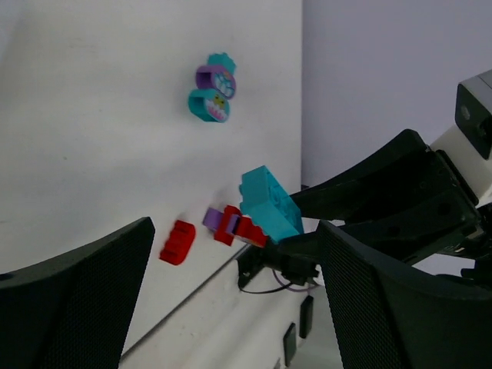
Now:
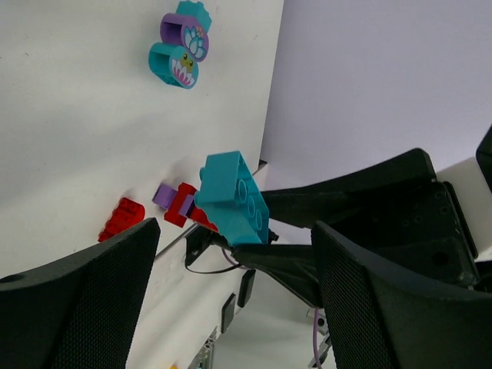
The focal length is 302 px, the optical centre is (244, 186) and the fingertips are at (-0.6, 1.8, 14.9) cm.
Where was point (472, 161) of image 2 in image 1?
[454, 127]
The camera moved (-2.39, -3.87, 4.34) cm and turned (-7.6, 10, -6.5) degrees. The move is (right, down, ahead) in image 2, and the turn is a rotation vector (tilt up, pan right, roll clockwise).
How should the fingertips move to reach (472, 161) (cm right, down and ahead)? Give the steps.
Match in image 1: (454, 127)
Lens distortion: small
Without the rotation = (454, 127) rotated by (7.6, -10, 6.5) degrees = (395, 112)
Parallax in x = 395 − 472 = -77 px
Pixels from centre = 395 − 244 = 151 px
Depth = (focal length × move right − pixels from centre × move ahead) ÷ parallax = (302 × (-2.39) − 151 × 4.34) ÷ (-77) = (-721.78 − 655.34) ÷ (-77) = -1377.12 ÷ (-77) = 17.9 cm
Right of the camera ≈ 13.7 cm
Down from the camera ≈ -1.5 cm
From the fingertips = (right, down, depth) − fingertips = (13.7, -1.5, 17.9) − (-0.6, 1.8, 14.9) = (14.3, -3.3, 3.0) cm
Between the fingers? no
